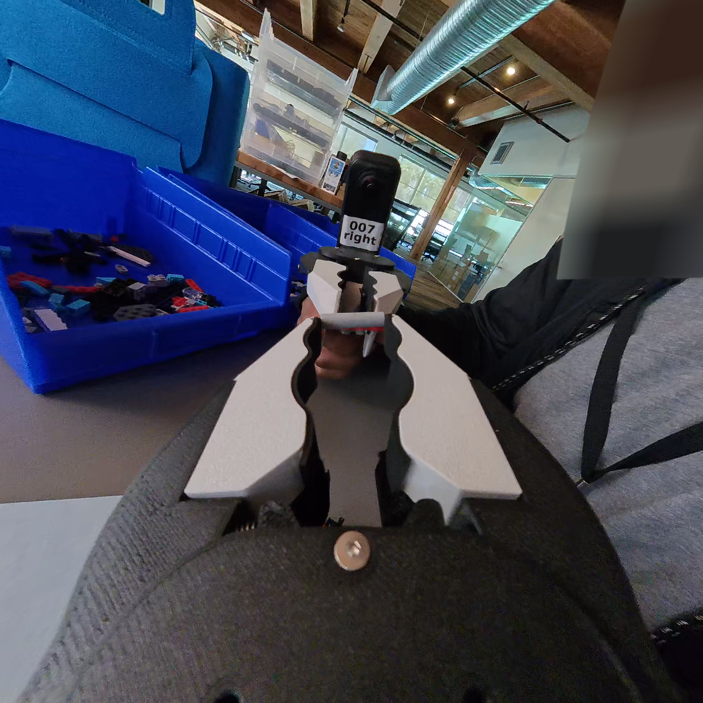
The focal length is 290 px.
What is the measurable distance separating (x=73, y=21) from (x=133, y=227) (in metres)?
0.232

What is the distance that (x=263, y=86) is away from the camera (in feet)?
4.399

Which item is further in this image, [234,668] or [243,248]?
[243,248]

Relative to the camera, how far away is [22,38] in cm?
35.0

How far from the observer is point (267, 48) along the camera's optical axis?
1263 millimetres

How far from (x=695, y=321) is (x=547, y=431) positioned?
14.9cm

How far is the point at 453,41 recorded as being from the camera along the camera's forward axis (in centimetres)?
278.8

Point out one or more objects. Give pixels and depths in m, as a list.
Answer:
- blue bin (213, 334): 0.255 m

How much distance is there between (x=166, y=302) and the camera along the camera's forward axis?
1.029ft

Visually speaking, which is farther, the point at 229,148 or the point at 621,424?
the point at 229,148

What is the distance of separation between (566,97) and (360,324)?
5772mm

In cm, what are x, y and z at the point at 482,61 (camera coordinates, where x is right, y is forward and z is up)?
(191.7, 430.8, 423.3)

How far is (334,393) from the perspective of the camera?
0.317 m

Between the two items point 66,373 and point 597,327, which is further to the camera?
point 597,327

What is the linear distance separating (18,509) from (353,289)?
0.775 ft

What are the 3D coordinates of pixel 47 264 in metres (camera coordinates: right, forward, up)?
(-0.301, 0.292, 0.086)

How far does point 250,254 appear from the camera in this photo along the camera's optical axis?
1.068 ft

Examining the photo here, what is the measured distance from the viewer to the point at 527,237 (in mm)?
4579
